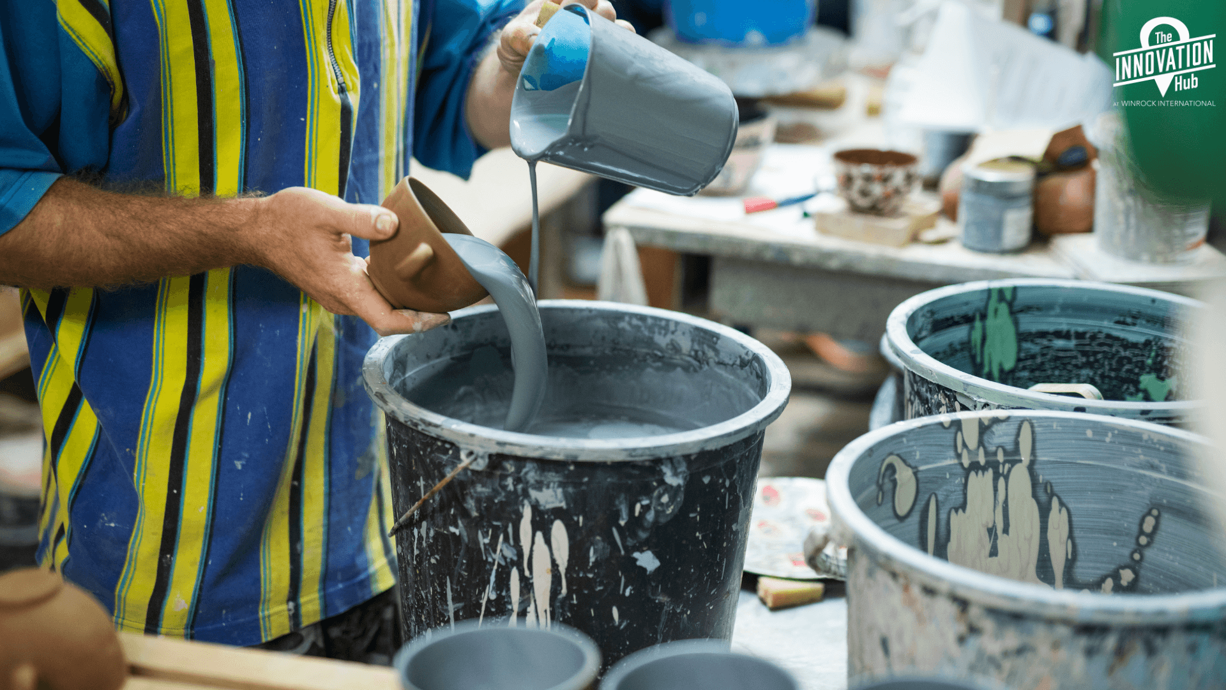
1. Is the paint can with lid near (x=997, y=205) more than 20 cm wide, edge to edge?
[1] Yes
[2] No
[2] No
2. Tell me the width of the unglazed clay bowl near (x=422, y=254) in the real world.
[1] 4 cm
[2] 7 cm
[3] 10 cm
[3] 10 cm
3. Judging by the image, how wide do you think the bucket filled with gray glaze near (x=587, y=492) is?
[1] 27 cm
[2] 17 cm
[1] 27 cm
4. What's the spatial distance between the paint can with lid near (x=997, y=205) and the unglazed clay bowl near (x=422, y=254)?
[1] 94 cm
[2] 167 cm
[1] 94 cm
